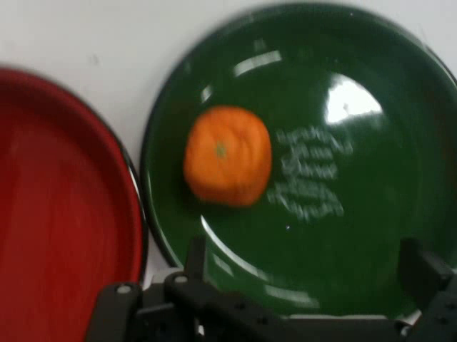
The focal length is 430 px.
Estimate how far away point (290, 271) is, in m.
0.302
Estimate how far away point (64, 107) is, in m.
0.298
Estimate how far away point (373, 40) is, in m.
0.312
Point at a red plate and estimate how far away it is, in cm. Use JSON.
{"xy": [65, 235], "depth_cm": 31.3}
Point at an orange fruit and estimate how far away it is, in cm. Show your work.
Position in the image: (228, 156)
Endpoints: (222, 204), (234, 106)
Size in the image = sqrt((234 - 222)**2 + (204 - 106)**2) = 99 px
True size ~ 6.6 cm
Distance = focal length * true size / size in the image = 430 * 6.6 / 99 = 28.7 cm
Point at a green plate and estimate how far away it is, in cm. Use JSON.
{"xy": [385, 227], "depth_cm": 30.4}
